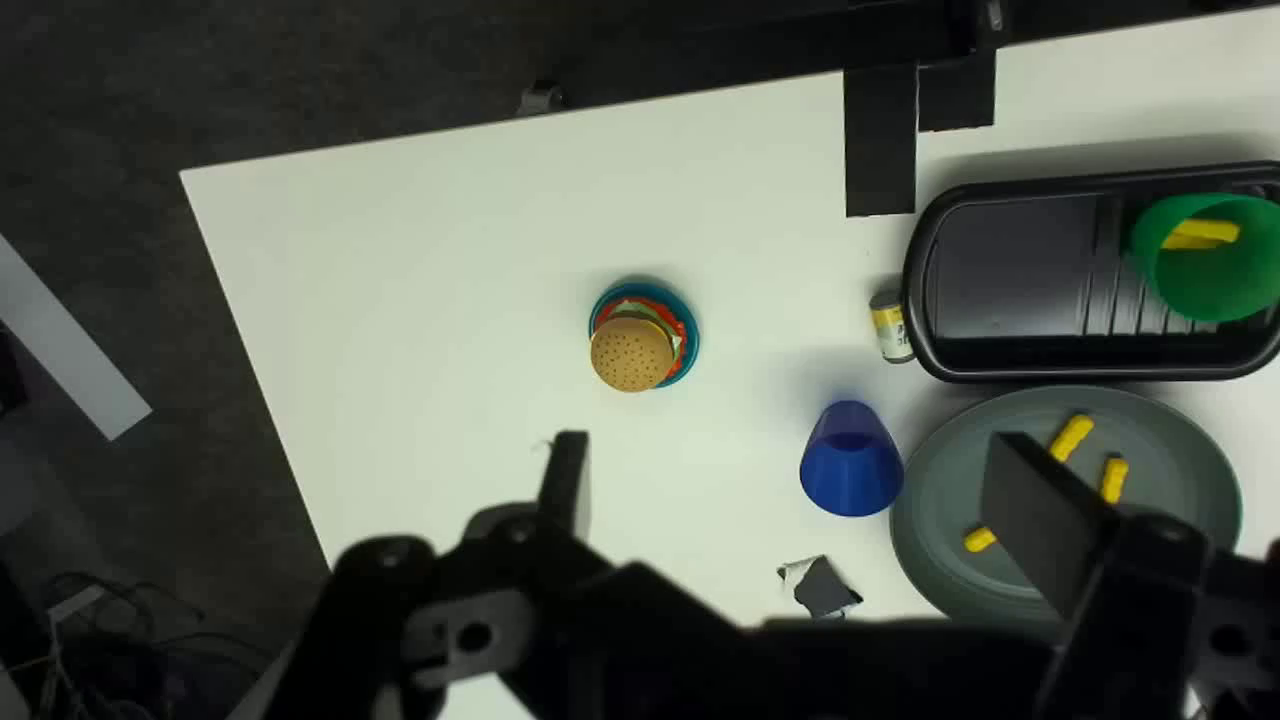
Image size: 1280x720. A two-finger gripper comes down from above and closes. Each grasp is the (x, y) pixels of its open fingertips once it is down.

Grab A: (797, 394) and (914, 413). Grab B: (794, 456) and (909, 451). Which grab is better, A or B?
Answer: B

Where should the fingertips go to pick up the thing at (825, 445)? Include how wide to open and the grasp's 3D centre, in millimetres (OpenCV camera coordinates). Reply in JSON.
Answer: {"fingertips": [[794, 458], [909, 462]], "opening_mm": 90, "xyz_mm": [169, 80, 597]}

